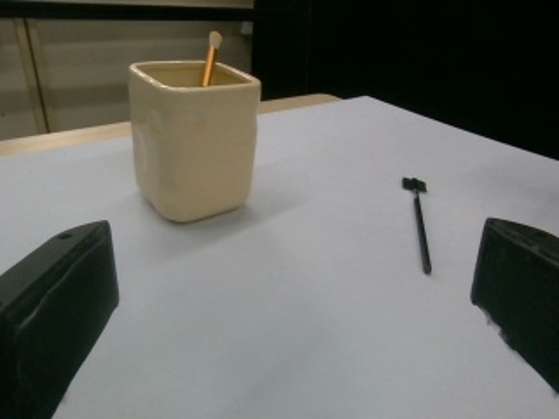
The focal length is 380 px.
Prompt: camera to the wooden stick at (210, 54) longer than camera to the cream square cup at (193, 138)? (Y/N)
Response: Y

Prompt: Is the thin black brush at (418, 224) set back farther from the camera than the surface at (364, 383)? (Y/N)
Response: Y

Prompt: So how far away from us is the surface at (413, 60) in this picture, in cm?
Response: roughly 115.1 cm

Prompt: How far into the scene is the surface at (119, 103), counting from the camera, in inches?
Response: roughly 59.6 in

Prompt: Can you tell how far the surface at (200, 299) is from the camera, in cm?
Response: roughly 23.9 cm

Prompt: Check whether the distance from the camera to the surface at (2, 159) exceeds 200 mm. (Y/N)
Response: Y

